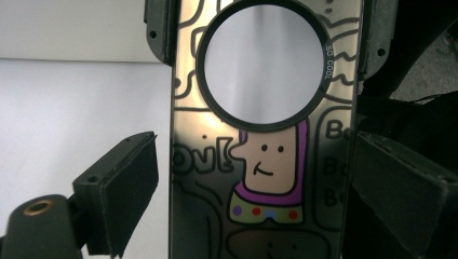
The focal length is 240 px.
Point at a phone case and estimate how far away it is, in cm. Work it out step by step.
Location: (252, 213)
Edges: (172, 127), (350, 131)
Size in pixels = √((350 - 172)² + (131 - 127)²) = 178 px
Real size ≈ 7.1 cm
Depth = focal length · real size / size in pixels = 240 · 7.1 / 178 = 9.6 cm
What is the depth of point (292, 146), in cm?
9.1
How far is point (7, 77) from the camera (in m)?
0.26
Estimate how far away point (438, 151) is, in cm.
23.3
